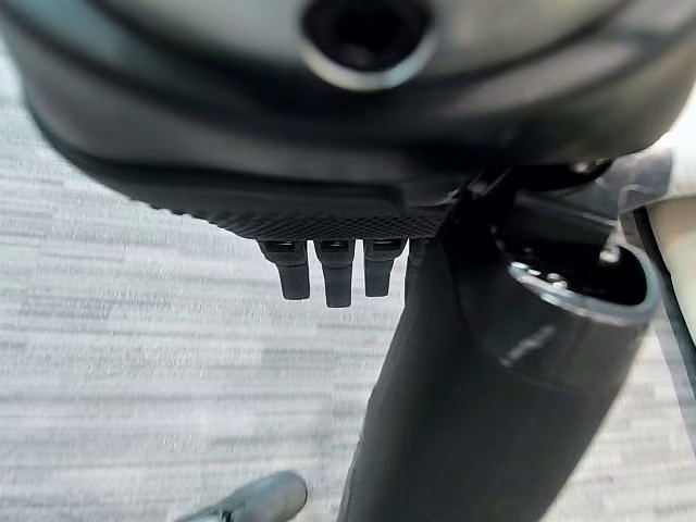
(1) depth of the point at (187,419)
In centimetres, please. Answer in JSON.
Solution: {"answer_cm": 51.7}
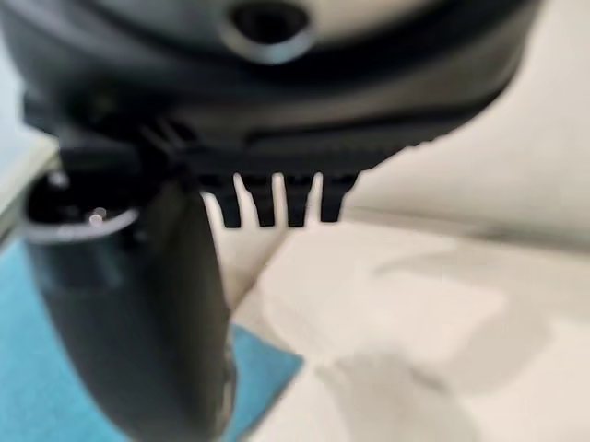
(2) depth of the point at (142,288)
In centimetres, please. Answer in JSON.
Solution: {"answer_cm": 7.5}
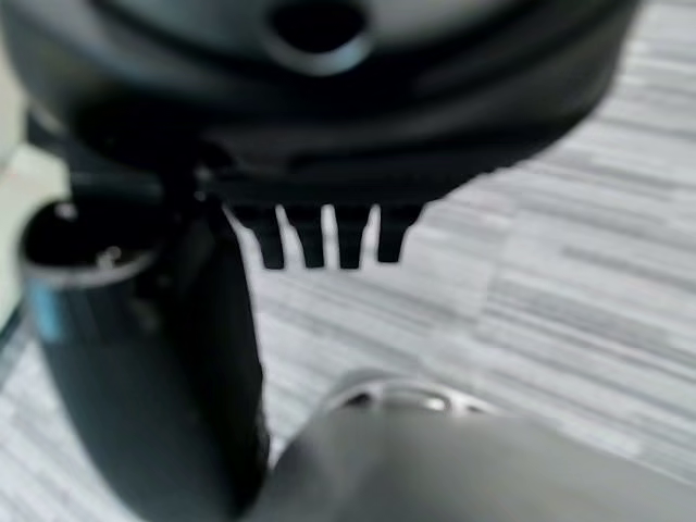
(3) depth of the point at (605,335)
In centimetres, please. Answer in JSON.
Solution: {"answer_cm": 52.0}
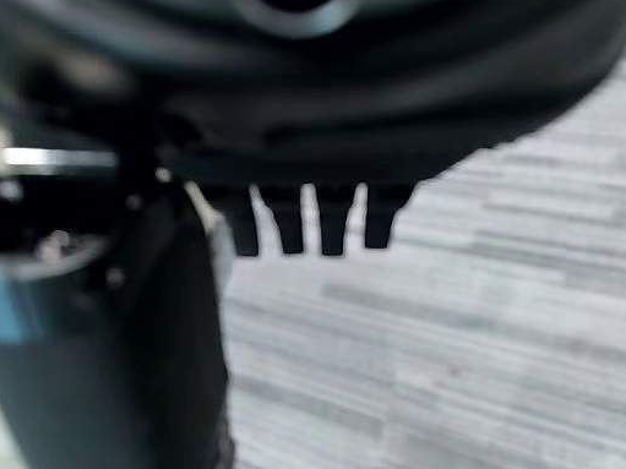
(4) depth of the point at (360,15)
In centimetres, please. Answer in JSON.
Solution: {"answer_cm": 5.1}
